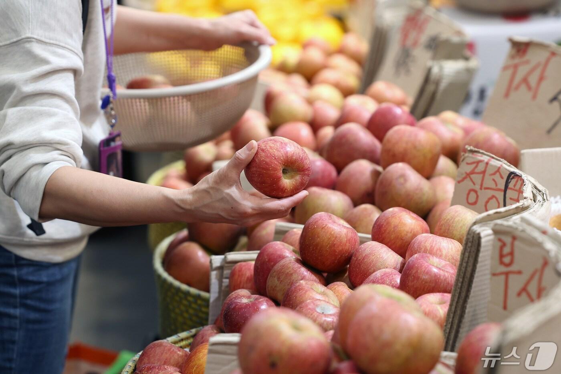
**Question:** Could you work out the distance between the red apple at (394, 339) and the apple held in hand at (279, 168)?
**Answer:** Straight-line distance, the red apple at (394, 339) to the apple held in hand at (279, 168): 0.33 m.

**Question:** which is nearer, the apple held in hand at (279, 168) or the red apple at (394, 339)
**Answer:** The nearer to the camera, of the apple held in hand at (279, 168) and the red apple at (394, 339), is the red apple.

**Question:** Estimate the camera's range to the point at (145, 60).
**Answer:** Seen from the camera, the point at (145, 60) lies at a depth of 1.52 m.

